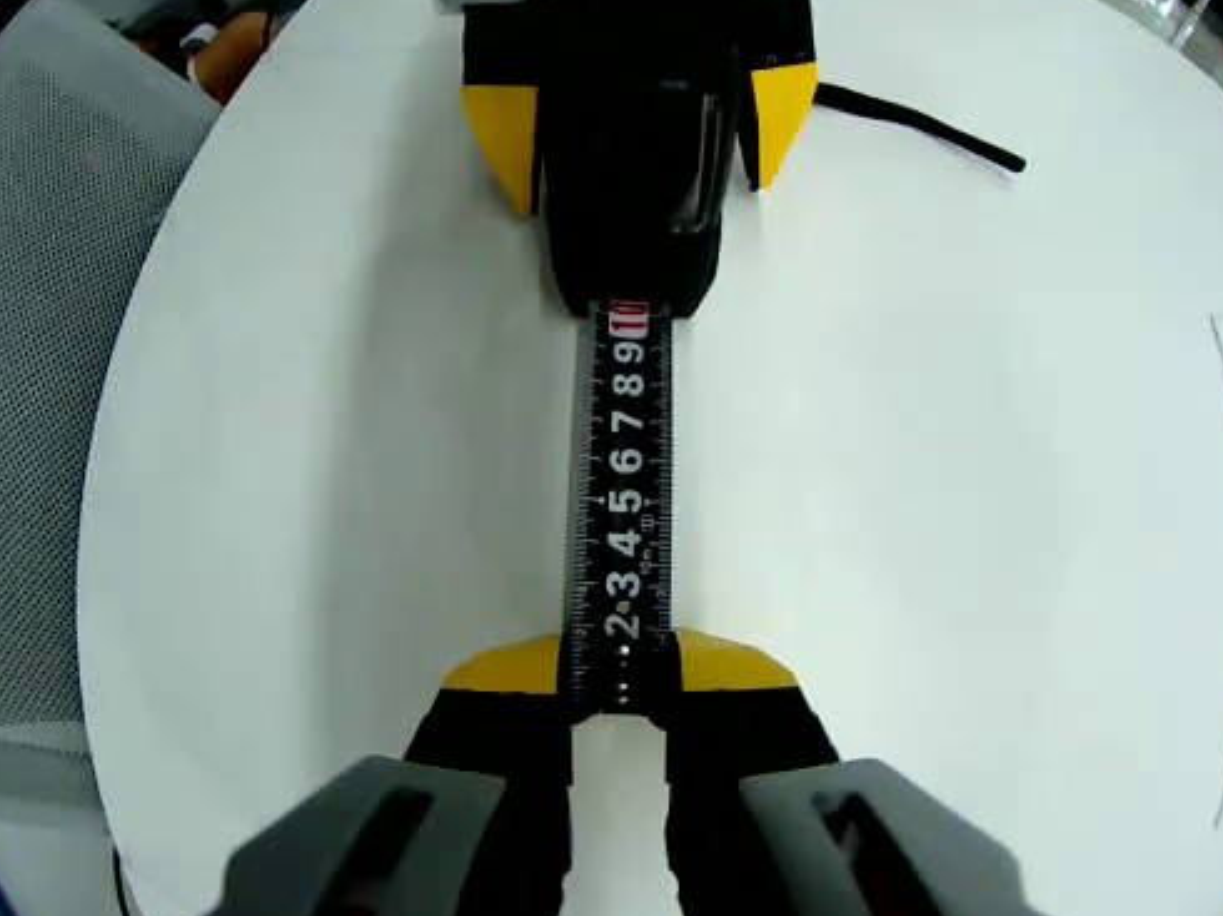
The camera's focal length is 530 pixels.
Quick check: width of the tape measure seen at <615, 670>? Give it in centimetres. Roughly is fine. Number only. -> 2
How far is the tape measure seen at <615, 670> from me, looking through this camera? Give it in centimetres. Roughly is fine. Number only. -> 10
